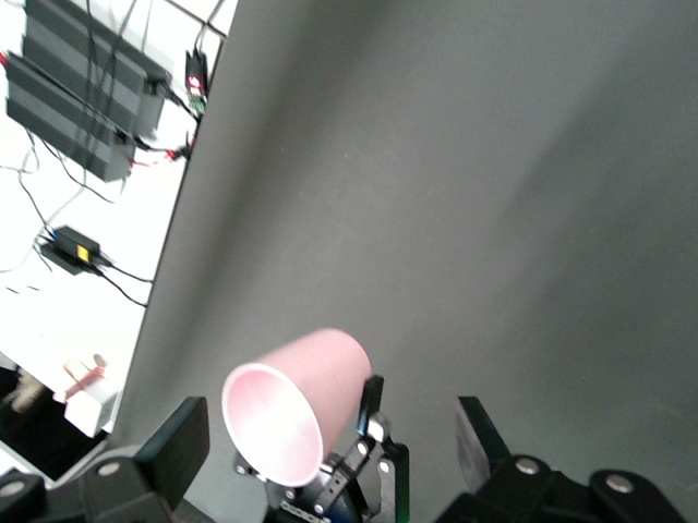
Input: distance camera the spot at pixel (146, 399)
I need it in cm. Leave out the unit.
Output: 102.5
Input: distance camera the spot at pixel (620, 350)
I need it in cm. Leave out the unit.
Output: 59.8
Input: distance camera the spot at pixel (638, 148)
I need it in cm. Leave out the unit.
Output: 50.1
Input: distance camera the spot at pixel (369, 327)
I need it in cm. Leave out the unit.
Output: 72.6
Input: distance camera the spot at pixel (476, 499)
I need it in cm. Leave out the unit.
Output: 8.7
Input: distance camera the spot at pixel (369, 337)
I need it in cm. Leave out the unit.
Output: 73.4
